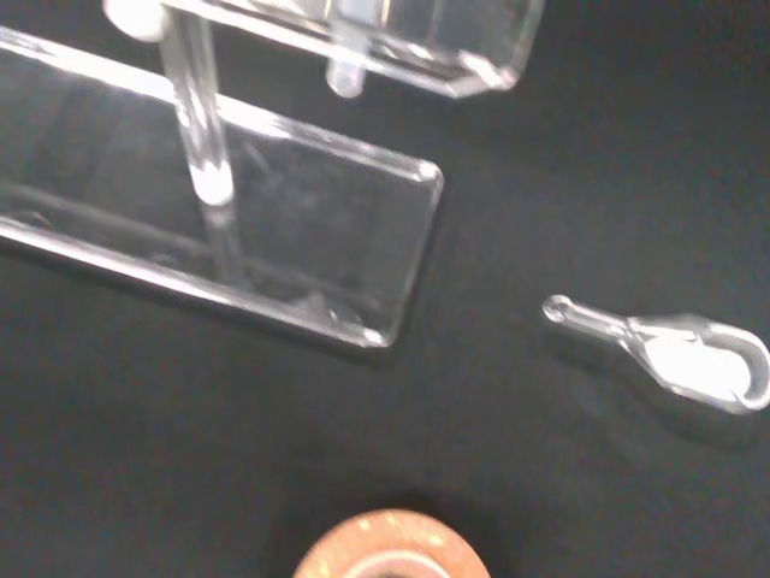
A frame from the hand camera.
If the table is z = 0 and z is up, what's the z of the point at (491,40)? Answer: 7.1 inches
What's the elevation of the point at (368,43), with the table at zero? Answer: 6.9 inches
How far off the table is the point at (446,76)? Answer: 6.9 inches
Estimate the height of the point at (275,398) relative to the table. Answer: 0.0 inches
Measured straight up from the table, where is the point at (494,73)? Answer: 7.1 inches
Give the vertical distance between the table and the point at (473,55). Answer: 7.1 inches
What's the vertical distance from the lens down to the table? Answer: 12.3 inches
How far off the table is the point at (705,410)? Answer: 0.0 inches
